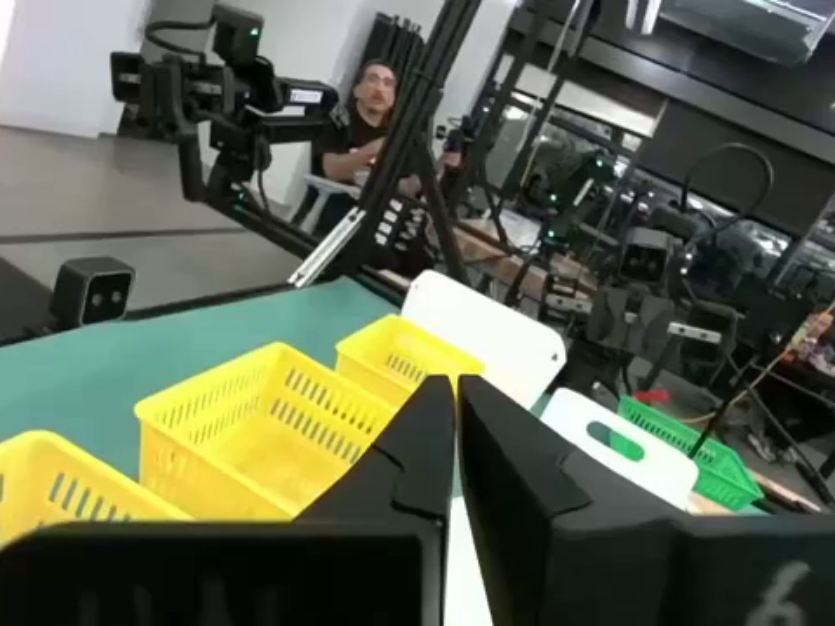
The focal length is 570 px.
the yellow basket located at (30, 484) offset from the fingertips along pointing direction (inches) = 3.8
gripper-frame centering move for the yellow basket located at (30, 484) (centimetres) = left by 16.8, down by 9.3
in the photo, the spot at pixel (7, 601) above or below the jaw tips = below
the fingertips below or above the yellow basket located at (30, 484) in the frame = above
